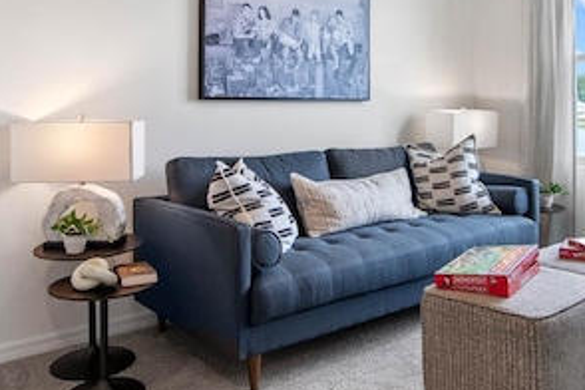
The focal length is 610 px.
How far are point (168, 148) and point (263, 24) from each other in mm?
914

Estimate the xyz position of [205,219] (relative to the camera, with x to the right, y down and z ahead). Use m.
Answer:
(-0.34, 0.09, 2.45)

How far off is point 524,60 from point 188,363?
3180mm

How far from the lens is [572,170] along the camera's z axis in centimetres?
410

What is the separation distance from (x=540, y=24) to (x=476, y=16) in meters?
0.61

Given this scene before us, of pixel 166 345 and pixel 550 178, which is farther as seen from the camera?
pixel 550 178

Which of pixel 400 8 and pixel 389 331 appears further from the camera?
pixel 400 8

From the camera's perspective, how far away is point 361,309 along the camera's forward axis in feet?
9.03

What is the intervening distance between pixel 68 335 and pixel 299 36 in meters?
2.05

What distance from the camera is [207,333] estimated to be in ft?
8.27

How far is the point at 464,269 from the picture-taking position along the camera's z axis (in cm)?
222

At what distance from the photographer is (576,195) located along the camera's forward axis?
13.7ft

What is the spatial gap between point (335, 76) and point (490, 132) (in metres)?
1.28

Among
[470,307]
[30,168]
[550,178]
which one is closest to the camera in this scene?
[470,307]

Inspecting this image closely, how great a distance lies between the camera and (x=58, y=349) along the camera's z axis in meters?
2.92

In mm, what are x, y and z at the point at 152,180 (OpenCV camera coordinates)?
(-728, -89, 3167)

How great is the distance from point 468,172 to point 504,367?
5.96 feet

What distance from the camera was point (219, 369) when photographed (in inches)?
104

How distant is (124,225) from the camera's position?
105 inches

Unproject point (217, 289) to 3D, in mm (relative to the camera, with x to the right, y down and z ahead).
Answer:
(-288, 355, 2411)

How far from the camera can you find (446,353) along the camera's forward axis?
2.17 meters

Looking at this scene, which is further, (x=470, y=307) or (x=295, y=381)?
(x=295, y=381)

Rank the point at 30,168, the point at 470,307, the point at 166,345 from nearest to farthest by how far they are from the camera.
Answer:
the point at 470,307 → the point at 30,168 → the point at 166,345
